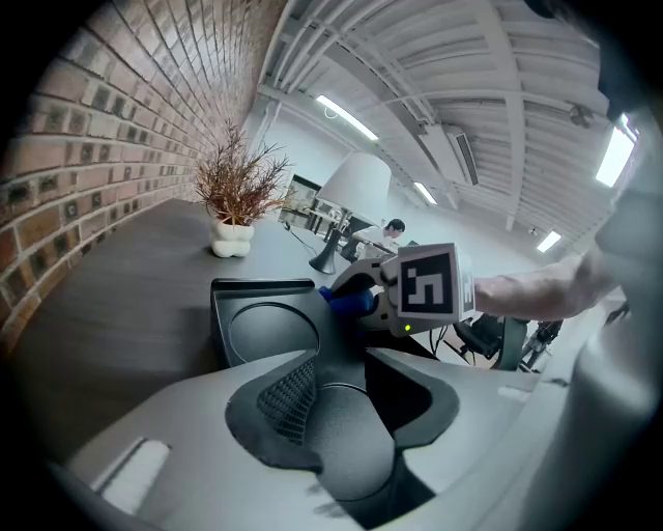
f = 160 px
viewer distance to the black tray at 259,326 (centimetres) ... 13.0
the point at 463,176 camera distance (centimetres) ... 217.7
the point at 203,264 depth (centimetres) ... 26.3
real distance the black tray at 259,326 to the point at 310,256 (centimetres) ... 44.7
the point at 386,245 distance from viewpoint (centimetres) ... 186.1
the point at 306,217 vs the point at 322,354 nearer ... point at 322,354
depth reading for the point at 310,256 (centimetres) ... 56.7
